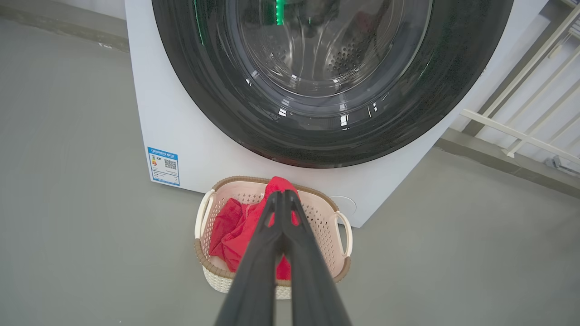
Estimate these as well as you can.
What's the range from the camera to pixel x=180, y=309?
386 mm.
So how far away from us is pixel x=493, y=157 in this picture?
1261 mm.
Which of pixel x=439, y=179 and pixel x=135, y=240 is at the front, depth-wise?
Pixel x=135, y=240.
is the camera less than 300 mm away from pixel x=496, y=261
Nope.
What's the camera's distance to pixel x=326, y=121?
410 mm.
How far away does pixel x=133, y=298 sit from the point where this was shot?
378 mm.
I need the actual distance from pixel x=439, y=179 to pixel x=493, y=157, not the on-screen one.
567 mm.
